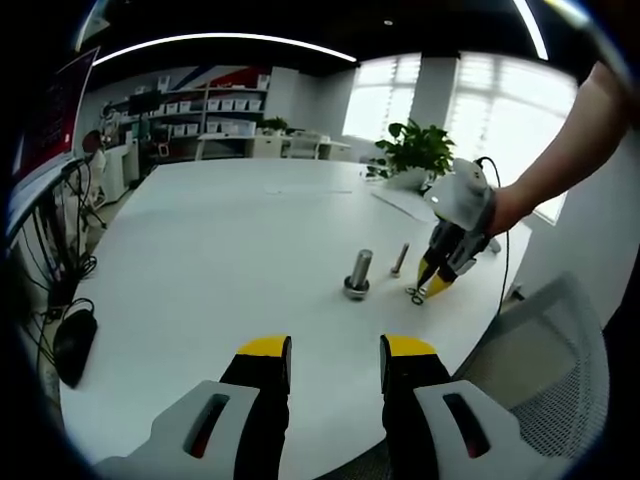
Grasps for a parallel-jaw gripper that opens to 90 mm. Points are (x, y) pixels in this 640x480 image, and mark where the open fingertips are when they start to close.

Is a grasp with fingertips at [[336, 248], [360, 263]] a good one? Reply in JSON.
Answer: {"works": false, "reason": "misses"}

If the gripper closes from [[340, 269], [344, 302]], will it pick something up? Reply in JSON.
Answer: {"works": false, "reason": "misses"}

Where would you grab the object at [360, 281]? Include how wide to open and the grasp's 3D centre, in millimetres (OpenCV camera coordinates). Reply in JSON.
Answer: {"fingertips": [[335, 268], [382, 279]], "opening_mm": 62, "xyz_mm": [34, 39, 266]}

